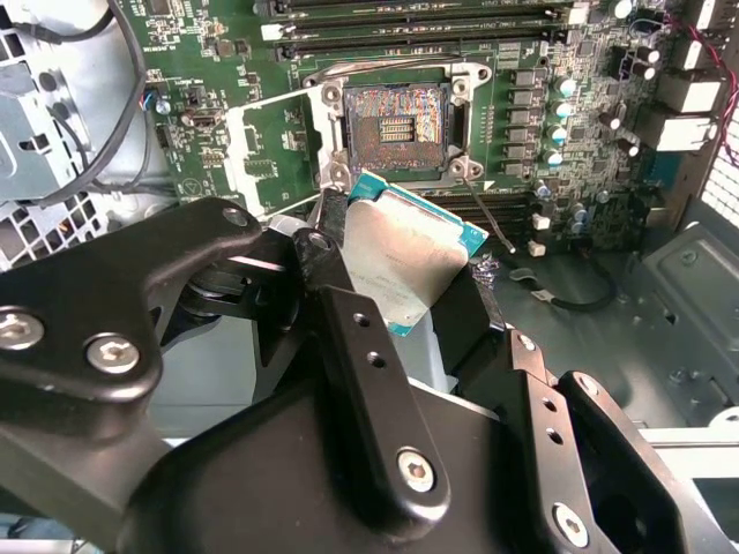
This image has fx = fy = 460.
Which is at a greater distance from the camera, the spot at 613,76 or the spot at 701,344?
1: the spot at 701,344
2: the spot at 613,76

2

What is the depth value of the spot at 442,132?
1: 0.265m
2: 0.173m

1

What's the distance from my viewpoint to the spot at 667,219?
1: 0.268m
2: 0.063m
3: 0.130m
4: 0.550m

1

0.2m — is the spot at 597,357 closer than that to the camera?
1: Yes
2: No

2

